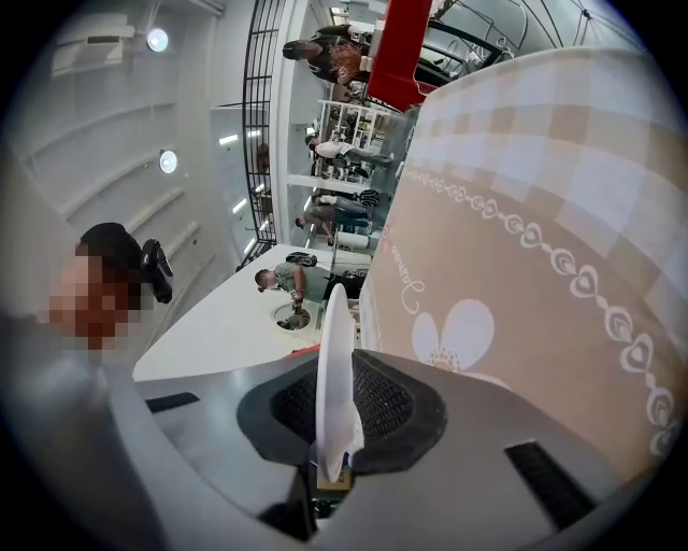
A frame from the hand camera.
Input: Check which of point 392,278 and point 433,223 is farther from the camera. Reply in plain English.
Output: In this photo, of point 392,278 and point 433,223, the more distant one is point 392,278.
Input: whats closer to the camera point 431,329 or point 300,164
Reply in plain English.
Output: Of point 431,329 and point 300,164, the one in front from the camera's view is point 431,329.
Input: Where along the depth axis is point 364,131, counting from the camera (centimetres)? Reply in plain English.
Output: Point 364,131 has a depth from the camera of 334 centimeters.
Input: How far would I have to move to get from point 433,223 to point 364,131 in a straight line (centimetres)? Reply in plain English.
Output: The distance from point 433,223 to point 364,131 is 466 centimeters.
